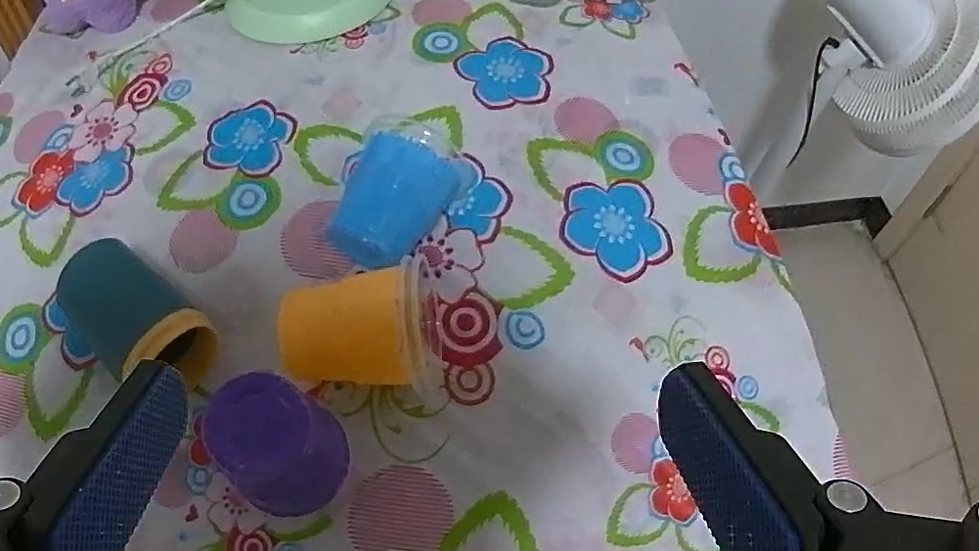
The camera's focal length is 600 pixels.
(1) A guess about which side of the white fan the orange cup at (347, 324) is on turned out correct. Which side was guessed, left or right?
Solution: left
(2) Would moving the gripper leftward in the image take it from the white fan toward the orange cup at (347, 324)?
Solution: yes
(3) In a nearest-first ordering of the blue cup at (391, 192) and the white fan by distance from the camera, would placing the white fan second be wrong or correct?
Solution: correct
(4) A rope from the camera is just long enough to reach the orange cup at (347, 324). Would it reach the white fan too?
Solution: no
